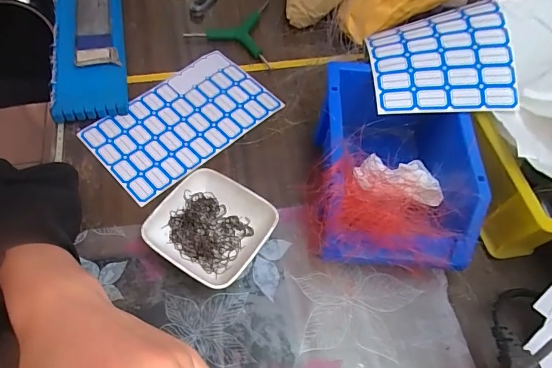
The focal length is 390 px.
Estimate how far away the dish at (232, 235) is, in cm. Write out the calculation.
Edge pixels: (164, 198), (251, 262)
True span parallel to the image plane ≈ 10.0 cm
Span in pixels = sqrt((251 - 164)^2 + (262 - 198)^2) = 108 px
Distance = focal length * true span / span in pixels = 390 * 10.0 / 108 = 36.1 cm
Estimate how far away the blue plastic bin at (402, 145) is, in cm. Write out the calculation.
Edge pixels: (366, 63), (366, 264)
True span parallel to the image plane ≈ 18.4 cm
Span in pixels = 264 - 63 = 201 px
Distance = focal length * true span / span in pixels = 390 * 18.4 / 201 = 35.7 cm
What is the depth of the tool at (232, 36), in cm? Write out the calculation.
Edge pixels: (184, 33), (269, 67)
True span parallel to the image plane ≈ 11.5 cm
Span in pixels = sqrt((269 - 184)^2 + (67 - 33)^2) = 92 px
Distance = focal length * true span / span in pixels = 390 * 11.5 / 92 = 48.8 cm
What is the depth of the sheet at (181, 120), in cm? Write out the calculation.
Edge pixels: (108, 173), (248, 74)
True span parallel to the image plane ≈ 18.9 cm
Span in pixels = sqrt((248 - 108)^2 + (173 - 74)^2) = 171 px
Distance = focal length * true span / span in pixels = 390 * 18.9 / 171 = 43.1 cm
